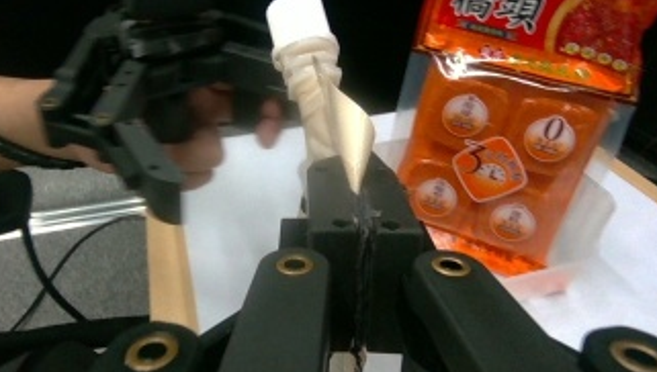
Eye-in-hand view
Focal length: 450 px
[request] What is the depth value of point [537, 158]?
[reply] Approx. 15 inches.
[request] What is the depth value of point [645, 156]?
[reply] Approx. 58 inches.
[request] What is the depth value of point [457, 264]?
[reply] Approx. 3 inches.
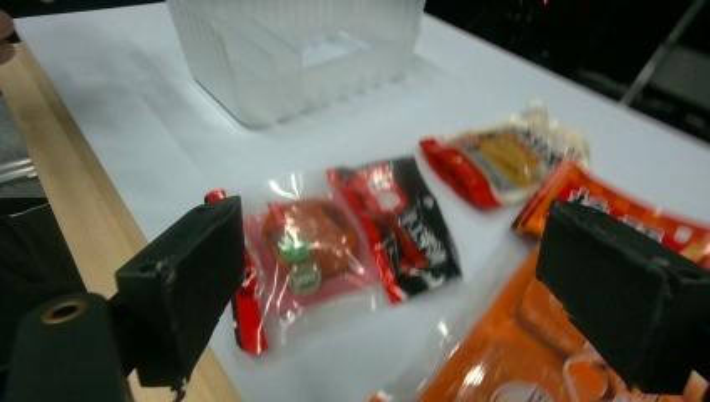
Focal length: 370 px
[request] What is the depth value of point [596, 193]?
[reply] Approx. 11 inches.
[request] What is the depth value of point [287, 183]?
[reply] Approx. 11 inches.
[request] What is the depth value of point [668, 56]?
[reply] Approx. 53 inches.
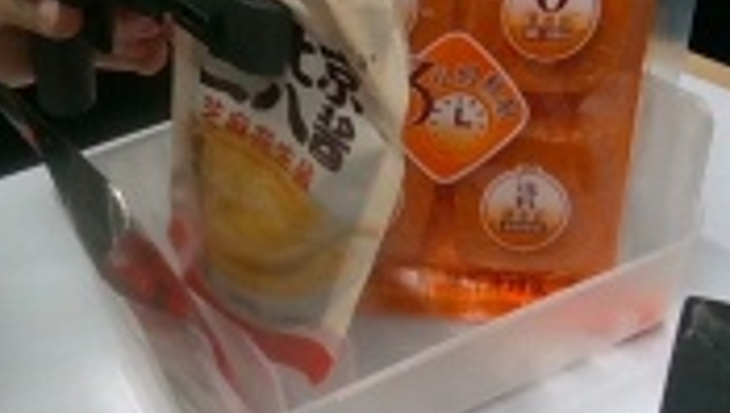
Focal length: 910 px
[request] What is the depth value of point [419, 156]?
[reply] Approx. 16 inches.
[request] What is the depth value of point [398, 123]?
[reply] Approx. 10 inches.
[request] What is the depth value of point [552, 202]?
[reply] Approx. 15 inches.
